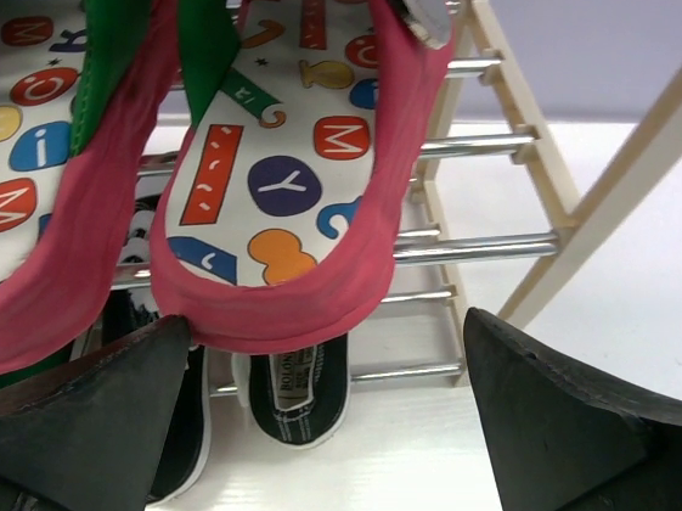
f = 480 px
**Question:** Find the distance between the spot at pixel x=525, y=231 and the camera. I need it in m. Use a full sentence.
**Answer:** The distance between the lens and the spot at pixel x=525, y=231 is 0.432 m.

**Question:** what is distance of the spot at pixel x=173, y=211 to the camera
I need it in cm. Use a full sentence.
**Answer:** Along the camera's viewing axis, the spot at pixel x=173, y=211 is 15.0 cm out.

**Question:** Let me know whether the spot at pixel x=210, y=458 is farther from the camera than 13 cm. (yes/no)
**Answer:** yes

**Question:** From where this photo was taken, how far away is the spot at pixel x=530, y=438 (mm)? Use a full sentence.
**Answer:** The distance from the camera to the spot at pixel x=530, y=438 is 98 mm.

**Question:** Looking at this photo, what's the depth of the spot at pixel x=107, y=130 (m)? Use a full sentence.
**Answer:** The z-distance from the camera to the spot at pixel x=107, y=130 is 0.175 m.

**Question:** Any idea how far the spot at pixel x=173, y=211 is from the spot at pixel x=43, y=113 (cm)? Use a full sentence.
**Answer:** The real-world distance between the spot at pixel x=173, y=211 and the spot at pixel x=43, y=113 is approximately 6.9 cm.

